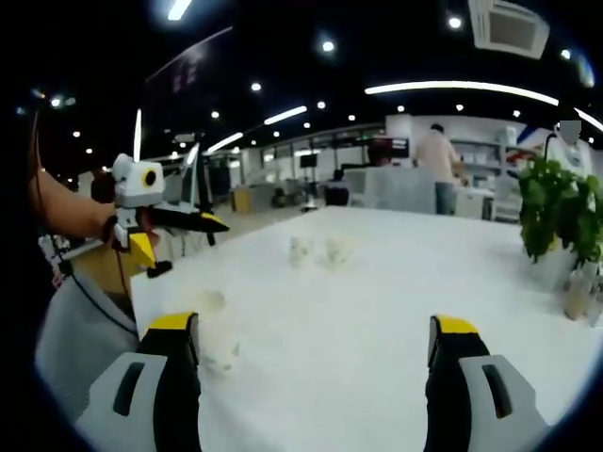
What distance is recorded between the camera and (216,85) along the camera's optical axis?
488mm

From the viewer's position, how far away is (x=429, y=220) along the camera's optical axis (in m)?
0.833

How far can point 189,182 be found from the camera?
0.624 metres

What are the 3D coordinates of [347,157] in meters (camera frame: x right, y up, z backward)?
(1.088, 2.148, -5.662)

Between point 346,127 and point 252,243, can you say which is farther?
point 346,127

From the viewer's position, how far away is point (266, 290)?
1.333ft

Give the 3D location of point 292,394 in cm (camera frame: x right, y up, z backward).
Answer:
(-2.1, -19.2, -17.3)

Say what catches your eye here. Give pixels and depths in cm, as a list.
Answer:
- person (438,160): 183.0 cm

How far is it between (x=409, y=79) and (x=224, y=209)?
5841mm

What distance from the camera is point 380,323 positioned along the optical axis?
0.920 feet

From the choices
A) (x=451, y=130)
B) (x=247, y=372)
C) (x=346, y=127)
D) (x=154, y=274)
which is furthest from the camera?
(x=346, y=127)

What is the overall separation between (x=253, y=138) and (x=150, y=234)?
6.191m

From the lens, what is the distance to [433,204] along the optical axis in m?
0.941

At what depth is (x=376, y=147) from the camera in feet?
8.962

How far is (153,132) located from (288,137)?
13.149 ft

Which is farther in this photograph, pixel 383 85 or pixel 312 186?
pixel 312 186

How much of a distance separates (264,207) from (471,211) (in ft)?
16.486

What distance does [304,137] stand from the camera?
566.7 centimetres
